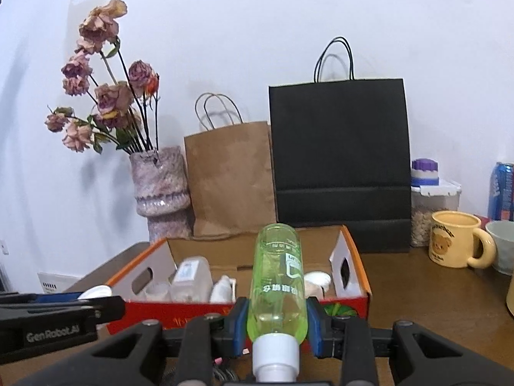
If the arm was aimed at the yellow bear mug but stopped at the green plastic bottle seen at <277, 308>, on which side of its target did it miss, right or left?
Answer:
left
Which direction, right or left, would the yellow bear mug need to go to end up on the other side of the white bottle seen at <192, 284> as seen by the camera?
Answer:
left
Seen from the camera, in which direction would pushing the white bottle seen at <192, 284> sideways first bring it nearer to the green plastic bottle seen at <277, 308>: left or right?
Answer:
right
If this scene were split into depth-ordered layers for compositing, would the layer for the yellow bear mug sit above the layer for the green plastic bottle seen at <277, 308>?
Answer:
no
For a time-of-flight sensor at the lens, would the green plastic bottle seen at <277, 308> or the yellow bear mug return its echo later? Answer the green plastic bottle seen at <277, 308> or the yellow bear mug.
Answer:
the yellow bear mug
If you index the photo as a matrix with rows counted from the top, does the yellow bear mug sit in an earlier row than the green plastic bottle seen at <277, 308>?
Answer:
yes
